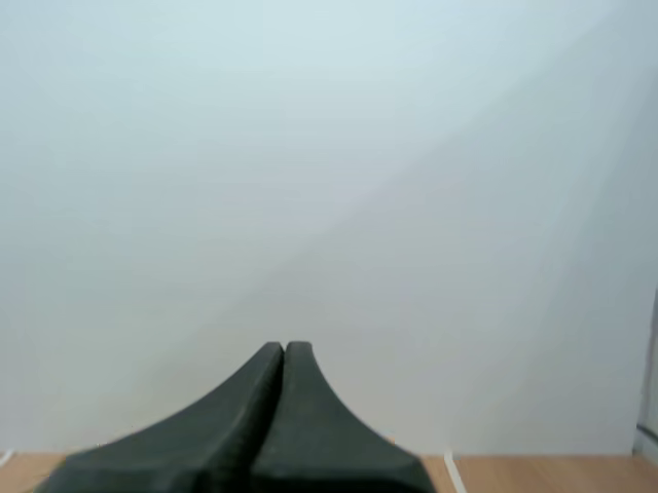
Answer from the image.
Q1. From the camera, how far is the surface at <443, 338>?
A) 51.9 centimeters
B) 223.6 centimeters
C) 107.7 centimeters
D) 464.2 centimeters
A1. A) 51.9 centimeters

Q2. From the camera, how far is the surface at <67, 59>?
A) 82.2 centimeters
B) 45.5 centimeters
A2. B) 45.5 centimeters

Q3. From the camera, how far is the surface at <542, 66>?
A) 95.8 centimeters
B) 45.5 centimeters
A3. B) 45.5 centimeters

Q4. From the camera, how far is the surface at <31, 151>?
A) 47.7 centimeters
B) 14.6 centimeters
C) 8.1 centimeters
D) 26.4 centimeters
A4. A) 47.7 centimeters

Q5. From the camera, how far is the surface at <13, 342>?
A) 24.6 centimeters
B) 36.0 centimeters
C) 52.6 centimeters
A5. C) 52.6 centimeters

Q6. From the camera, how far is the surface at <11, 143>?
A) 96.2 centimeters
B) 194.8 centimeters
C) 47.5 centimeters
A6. C) 47.5 centimeters

